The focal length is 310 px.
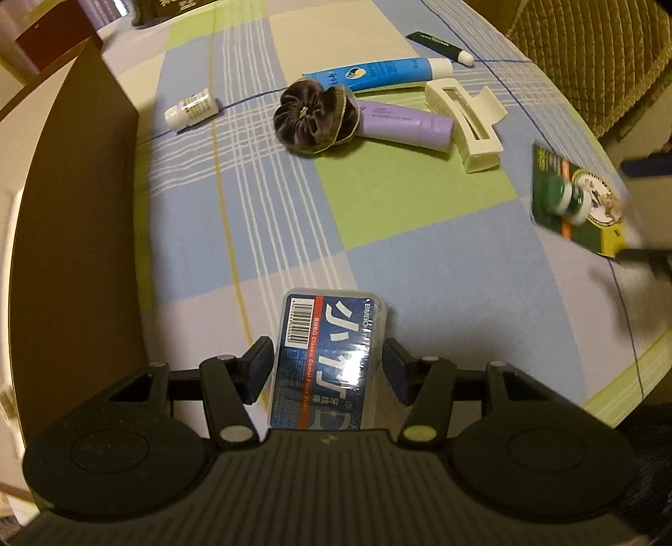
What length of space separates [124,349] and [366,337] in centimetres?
15.2

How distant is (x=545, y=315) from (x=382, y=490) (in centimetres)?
20.3

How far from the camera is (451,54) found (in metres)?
0.26

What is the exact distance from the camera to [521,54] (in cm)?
27.8

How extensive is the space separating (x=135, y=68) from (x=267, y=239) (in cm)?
34.6

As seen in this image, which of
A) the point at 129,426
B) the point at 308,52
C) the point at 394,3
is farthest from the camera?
the point at 394,3

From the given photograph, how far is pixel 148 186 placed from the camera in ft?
0.77

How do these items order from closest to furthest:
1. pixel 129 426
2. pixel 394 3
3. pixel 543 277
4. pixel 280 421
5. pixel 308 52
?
pixel 129 426, pixel 280 421, pixel 543 277, pixel 308 52, pixel 394 3

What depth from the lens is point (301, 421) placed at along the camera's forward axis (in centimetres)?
12.8

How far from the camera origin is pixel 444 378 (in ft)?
0.29

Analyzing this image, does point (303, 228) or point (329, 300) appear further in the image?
point (303, 228)

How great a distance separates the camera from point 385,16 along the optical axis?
11.81 inches

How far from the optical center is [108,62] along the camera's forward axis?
31.7 cm

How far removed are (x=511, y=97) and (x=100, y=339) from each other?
404 millimetres

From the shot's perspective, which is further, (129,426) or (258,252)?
(258,252)

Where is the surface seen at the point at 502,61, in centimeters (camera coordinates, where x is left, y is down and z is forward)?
(-20.7, -24.7, 27.1)

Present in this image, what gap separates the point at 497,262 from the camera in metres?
0.20

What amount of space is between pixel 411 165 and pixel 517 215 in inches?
3.63

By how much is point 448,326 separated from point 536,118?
24.0 centimetres

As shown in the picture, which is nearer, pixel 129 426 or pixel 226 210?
pixel 129 426

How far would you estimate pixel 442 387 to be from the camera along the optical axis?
0.08 meters

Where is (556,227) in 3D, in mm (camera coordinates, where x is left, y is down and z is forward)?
(-185, -33, 204)

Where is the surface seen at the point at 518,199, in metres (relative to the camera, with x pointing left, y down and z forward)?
(-0.152, -0.055, 0.214)
